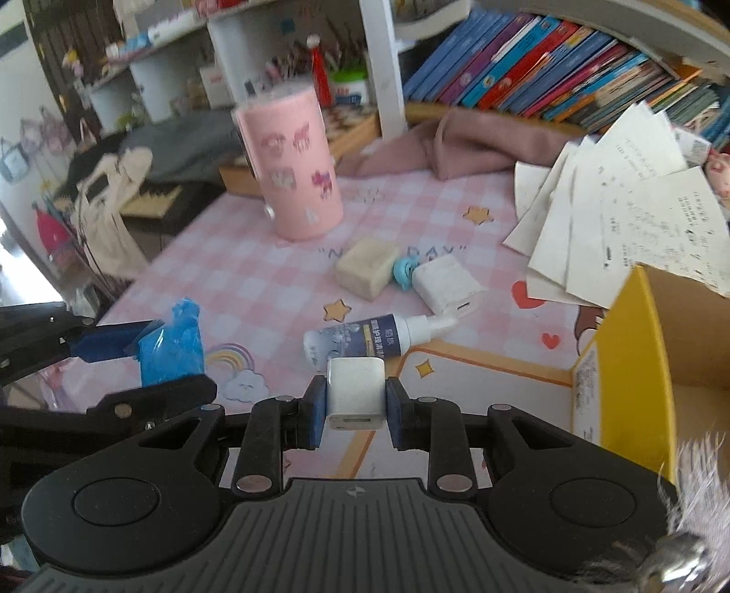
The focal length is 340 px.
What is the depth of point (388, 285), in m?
0.319
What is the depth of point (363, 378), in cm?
13.4
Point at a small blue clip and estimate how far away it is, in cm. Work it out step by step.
Location: (404, 272)
Opposite edges: (399, 285), (409, 255)
Apparent size = √((409 - 399)² + (285 - 255)²) = 32 px
True size ≈ 2.9 cm
Depth = focal length · true size / apparent size = 340 · 2.9 / 32 = 30.8 cm
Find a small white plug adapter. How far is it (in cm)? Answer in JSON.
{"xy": [355, 399], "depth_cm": 12.8}
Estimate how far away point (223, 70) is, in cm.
61.8
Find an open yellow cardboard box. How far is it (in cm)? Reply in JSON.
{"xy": [639, 365], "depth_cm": 12.6}
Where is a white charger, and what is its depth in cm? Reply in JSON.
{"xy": [447, 285], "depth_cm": 27.4}
